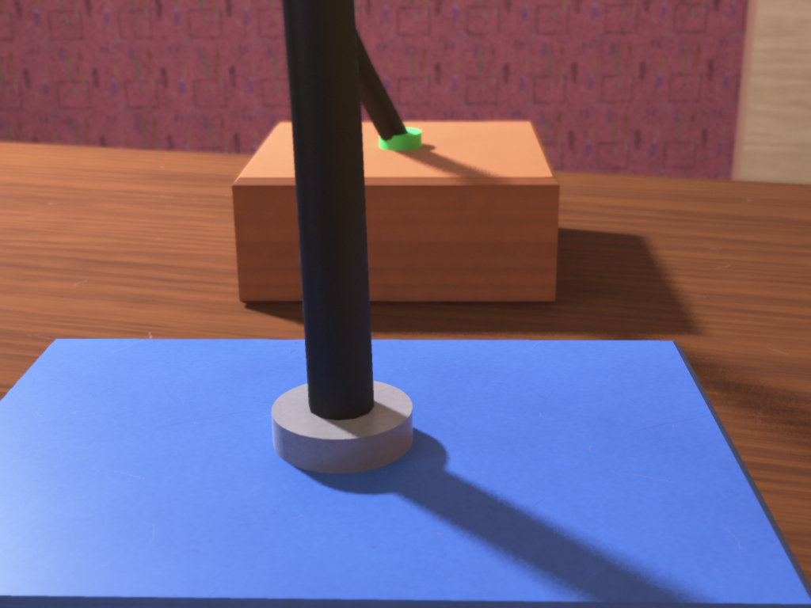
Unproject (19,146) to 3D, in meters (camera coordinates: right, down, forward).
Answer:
(-0.202, -0.082, 0.567)

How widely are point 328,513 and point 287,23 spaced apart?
0.061 meters

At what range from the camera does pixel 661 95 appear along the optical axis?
3128 millimetres

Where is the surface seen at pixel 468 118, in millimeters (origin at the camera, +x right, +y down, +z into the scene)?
(183, -539, 3143)

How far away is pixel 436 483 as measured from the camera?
0.458ft

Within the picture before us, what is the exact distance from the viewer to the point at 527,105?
3132 millimetres

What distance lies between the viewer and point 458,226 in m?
0.325

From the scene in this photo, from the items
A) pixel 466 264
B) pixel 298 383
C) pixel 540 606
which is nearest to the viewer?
pixel 540 606

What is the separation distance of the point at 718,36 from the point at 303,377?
313.5 centimetres

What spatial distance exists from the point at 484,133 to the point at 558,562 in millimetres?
276

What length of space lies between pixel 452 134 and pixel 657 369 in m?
0.221

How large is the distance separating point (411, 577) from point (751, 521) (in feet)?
0.139

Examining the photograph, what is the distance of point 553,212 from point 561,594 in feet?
0.708

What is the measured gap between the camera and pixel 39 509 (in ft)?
0.441

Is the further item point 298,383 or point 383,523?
point 298,383

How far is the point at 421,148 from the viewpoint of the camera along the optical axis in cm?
36.0

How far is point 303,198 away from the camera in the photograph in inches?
5.46

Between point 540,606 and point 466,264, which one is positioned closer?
point 540,606

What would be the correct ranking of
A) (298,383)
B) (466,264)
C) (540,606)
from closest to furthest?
(540,606) → (298,383) → (466,264)

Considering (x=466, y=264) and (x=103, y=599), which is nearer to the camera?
(x=103, y=599)

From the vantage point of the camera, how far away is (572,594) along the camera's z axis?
11.7cm

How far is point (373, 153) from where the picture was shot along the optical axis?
0.353m

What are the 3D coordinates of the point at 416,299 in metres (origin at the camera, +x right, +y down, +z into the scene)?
(0.003, -0.001, 0.333)
